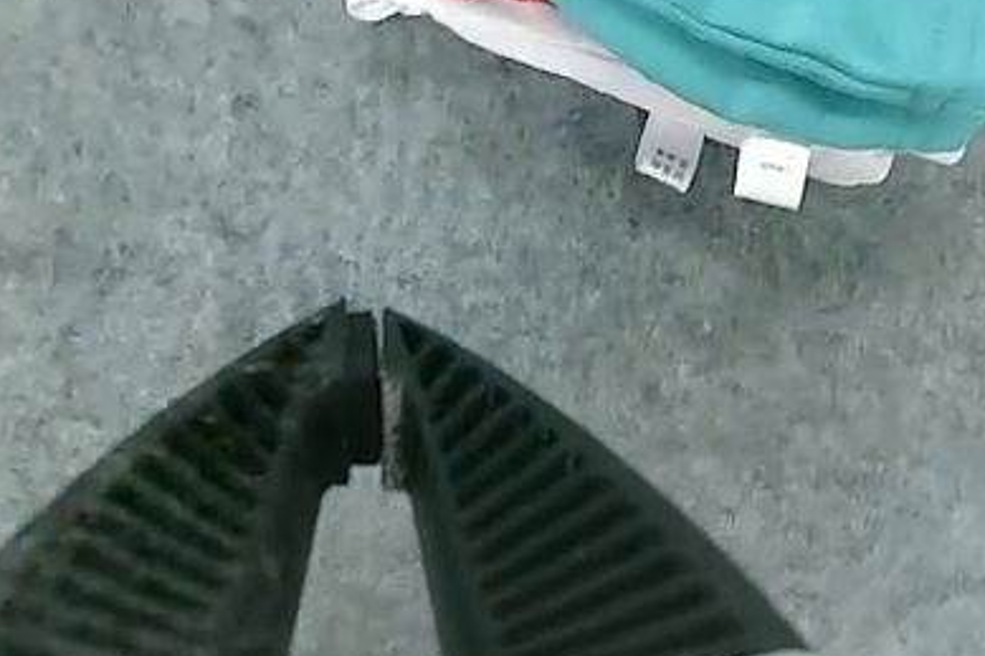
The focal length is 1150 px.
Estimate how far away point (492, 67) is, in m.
0.269
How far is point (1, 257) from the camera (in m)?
0.234
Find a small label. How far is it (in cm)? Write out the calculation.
Pixel: (773, 168)
Opposite edges: (737, 164), (803, 179)
Size in the image = sqrt((803 - 737)**2 + (179 - 164)**2) = 68 px
True size ~ 1.4 cm
Distance from the camera = focal length * true size / size in the image = 1150 * 1.4 / 68 = 23.7 cm
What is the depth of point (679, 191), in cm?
26.7
